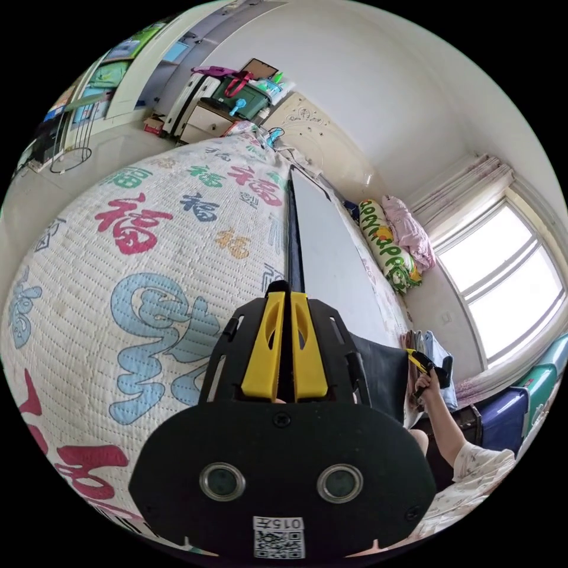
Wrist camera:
Depth reading at the quilted bedspread seen at (x=148, y=236)?
roughly 22.5 centimeters
Depth reading at point (x=209, y=148)?
roughly 53.9 centimeters
Depth reading at point (x=375, y=226)?
roughly 173.7 centimeters
Depth reading at point (x=199, y=345)?
roughly 21.9 centimeters
Depth reading at point (x=249, y=289)?
roughly 32.8 centimeters
